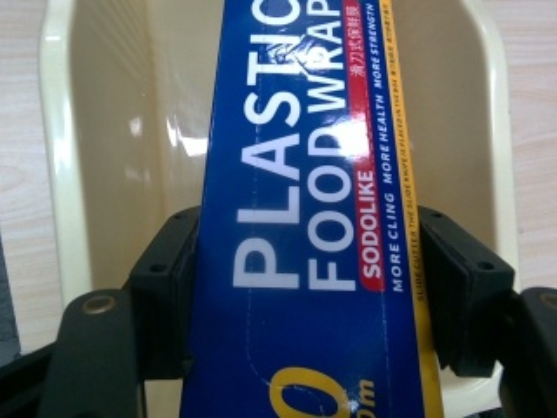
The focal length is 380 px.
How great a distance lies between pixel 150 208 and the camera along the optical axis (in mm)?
248

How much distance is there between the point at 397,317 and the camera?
0.266 ft

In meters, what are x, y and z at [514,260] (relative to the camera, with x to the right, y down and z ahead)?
(0.093, 0.020, 0.151)

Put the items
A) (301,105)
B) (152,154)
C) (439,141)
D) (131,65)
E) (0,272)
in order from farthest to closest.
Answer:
(0,272)
(152,154)
(131,65)
(439,141)
(301,105)

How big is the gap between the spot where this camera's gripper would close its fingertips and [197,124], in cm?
18.7

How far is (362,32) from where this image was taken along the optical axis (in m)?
0.120

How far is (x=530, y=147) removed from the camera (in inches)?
12.90

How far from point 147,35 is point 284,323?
0.810 ft

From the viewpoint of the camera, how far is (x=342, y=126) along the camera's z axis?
0.100 m

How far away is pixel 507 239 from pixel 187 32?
24.1cm

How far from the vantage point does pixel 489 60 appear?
0.478 ft

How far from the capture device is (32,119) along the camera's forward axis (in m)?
0.259

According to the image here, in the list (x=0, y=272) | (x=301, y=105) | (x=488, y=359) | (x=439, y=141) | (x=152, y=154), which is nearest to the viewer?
(x=488, y=359)

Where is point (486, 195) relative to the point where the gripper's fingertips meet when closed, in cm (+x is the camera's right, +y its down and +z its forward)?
(7.7, -1.3, 3.9)

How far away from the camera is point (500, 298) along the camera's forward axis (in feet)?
0.237

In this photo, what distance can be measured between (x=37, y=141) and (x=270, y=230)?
0.806 ft

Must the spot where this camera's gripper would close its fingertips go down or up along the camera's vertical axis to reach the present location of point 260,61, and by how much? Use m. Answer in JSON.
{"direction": "up", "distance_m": 0.052}

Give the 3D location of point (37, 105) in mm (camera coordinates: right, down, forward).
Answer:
(-169, -73, 259)

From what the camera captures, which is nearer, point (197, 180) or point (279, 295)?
point (279, 295)

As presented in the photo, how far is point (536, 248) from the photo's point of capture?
333 mm

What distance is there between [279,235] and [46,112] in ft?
0.292

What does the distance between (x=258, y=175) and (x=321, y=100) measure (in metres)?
0.030

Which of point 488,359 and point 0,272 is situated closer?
point 488,359

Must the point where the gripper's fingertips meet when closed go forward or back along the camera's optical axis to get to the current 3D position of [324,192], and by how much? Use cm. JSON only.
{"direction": "back", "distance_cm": 2.1}

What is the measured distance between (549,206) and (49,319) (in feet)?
1.363

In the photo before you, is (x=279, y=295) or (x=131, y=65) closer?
(x=279, y=295)

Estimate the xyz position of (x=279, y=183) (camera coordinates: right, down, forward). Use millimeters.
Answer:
(0, -6, 93)
